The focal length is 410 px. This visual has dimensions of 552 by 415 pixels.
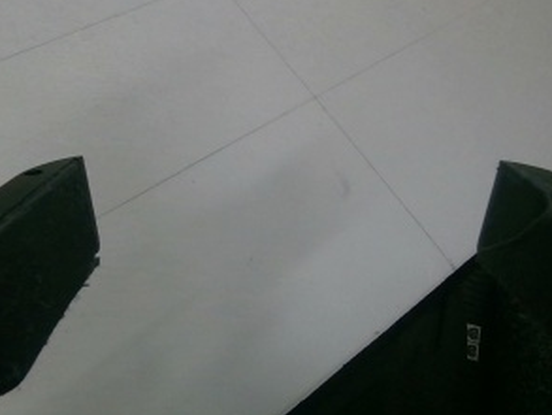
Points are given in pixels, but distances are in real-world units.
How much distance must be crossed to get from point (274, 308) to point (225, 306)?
2.0 centimetres

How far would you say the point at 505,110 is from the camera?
23.1 centimetres

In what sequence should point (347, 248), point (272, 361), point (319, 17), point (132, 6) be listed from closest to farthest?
point (272, 361), point (347, 248), point (132, 6), point (319, 17)

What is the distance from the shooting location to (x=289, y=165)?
7.55 inches

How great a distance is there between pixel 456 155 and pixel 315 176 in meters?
0.078

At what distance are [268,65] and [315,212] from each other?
0.271ft

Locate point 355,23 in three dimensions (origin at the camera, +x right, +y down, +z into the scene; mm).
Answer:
(44, -104, 233)

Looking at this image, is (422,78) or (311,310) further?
(422,78)

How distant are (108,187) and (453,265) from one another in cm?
15.7

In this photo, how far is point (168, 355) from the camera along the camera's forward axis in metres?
0.151

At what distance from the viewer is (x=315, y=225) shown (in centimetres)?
18.3

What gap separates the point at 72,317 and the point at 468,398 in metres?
0.180

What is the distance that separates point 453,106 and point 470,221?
0.066 m

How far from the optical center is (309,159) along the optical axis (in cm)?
19.5

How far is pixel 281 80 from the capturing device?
0.686 ft

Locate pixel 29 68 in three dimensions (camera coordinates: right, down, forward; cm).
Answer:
(-11.5, -6.5, 18.4)

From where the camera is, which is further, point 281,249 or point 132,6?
point 132,6

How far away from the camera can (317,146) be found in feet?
0.651

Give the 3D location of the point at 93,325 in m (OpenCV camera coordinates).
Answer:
(-0.069, 0.044, 0.150)

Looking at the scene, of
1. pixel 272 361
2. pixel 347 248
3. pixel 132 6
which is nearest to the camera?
pixel 272 361

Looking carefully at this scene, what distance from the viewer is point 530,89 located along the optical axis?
24.0cm

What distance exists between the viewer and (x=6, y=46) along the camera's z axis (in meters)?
0.187

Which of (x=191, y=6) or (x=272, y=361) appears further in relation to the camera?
(x=191, y=6)
